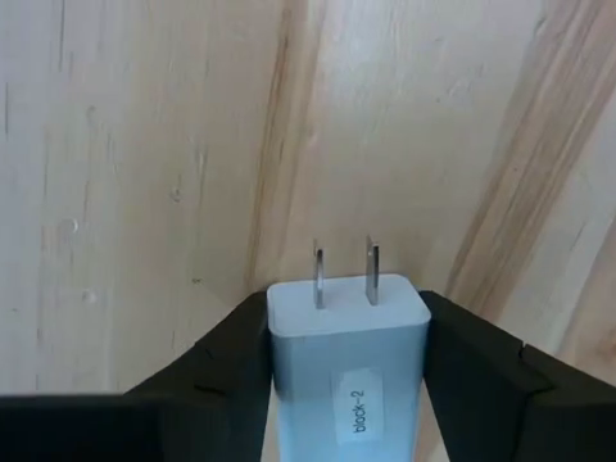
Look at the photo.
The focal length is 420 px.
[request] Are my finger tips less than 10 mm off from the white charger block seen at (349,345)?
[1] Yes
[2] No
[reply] 2
